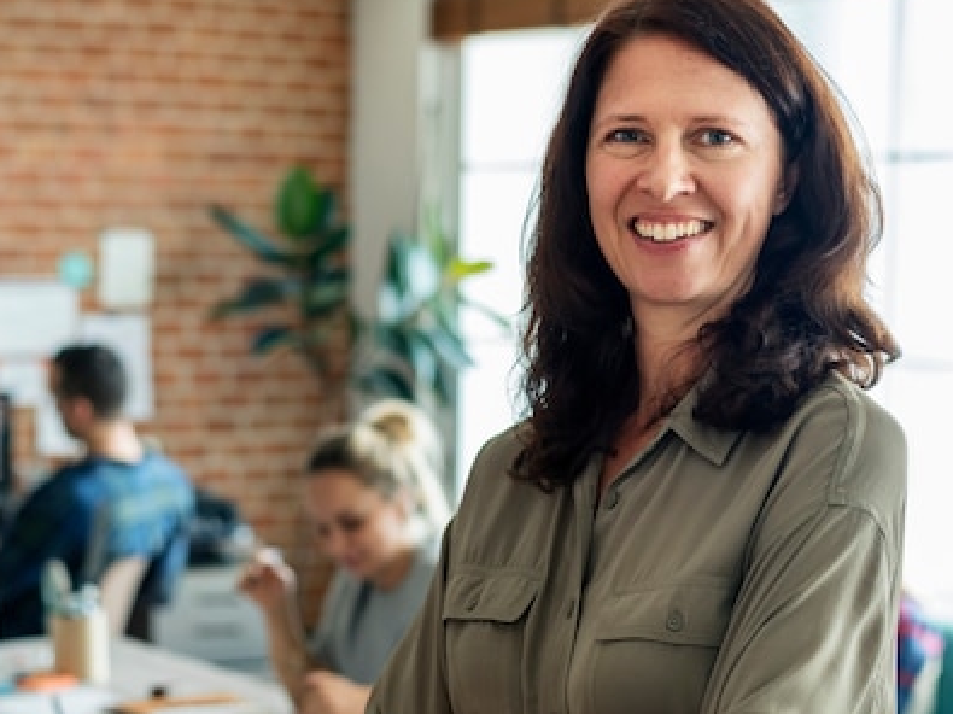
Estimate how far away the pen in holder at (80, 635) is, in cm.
409.0
